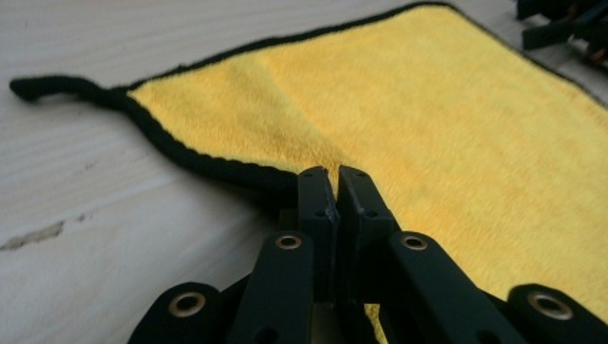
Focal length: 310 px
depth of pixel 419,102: 0.225 metres
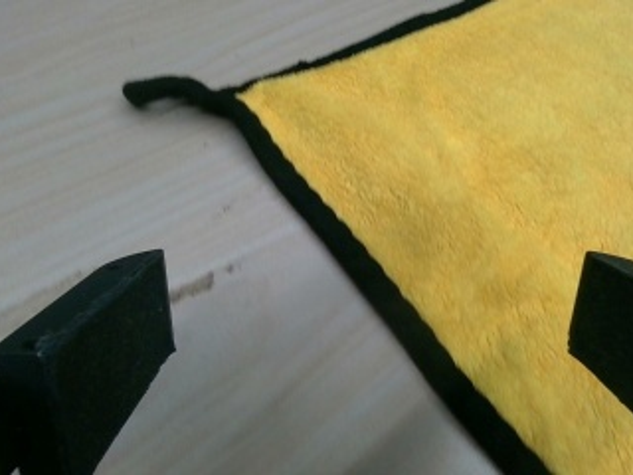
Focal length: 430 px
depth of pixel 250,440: 0.121 metres
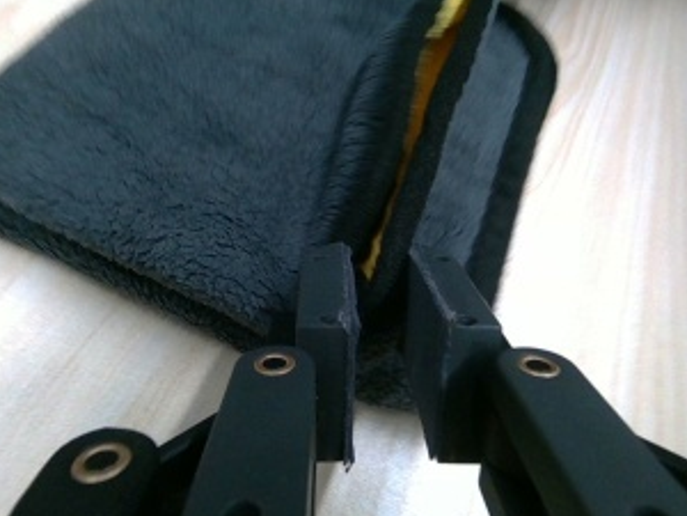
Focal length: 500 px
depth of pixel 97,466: 0.058 metres
